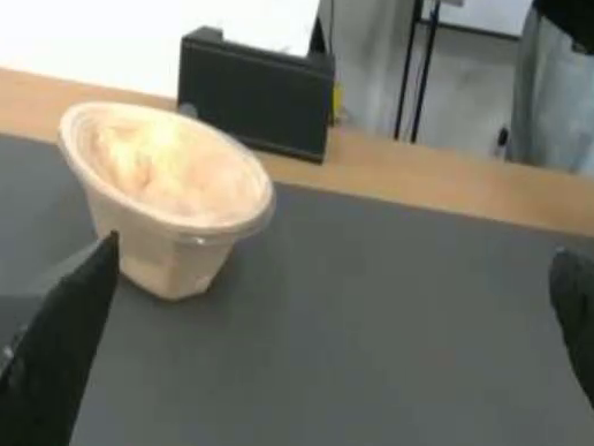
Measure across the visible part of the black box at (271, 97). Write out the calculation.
True span ≈ 19.8 cm
Opposite edges: (179, 76), (331, 111)
Span in the image = √((331 - 179)² + (111 - 76)²) = 156 px
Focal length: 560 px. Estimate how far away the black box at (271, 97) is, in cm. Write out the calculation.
Depth = focal length · true span / span in the image = 560 · 19.8 / 156 = 71.1 cm
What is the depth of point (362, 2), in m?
3.263
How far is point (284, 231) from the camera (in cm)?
55.3
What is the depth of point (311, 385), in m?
0.371
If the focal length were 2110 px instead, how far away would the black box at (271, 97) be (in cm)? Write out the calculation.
Depth = focal length · true span / span in the image = 2110 · 19.8 / 156 = 267.8 cm
